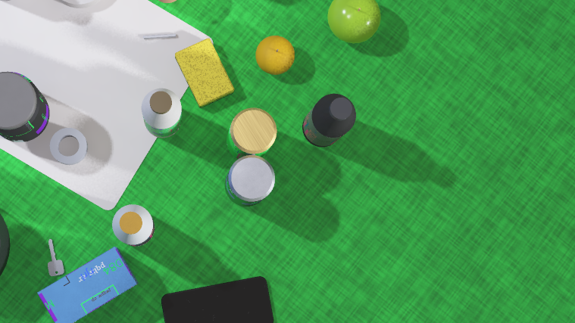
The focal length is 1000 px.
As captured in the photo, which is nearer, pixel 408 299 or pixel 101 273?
pixel 101 273

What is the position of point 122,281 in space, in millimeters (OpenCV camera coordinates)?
(-234, 171, 1412)

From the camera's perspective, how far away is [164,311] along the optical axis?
147.8cm

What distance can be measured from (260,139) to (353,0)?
26.6cm

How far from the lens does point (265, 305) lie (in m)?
1.495

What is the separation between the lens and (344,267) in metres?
1.522

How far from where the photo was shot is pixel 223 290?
1.491 meters

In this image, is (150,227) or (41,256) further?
(41,256)

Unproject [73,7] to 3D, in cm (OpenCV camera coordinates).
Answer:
(-32.6, -23.5, 151.8)

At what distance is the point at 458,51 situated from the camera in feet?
5.177

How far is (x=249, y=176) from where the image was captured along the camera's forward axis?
139.9cm

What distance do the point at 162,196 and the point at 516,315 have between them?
573 mm

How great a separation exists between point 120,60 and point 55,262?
1.045ft

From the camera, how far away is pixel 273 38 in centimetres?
150.1

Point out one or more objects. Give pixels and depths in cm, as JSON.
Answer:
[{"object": "sponge", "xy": [204, 72], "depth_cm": 150.5}, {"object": "phone", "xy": [217, 310], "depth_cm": 148.7}, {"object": "jar", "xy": [13, 107], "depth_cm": 136.4}, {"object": "bottle", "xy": [133, 225], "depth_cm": 133.0}]

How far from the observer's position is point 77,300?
1402 mm

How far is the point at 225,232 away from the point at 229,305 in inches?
4.29
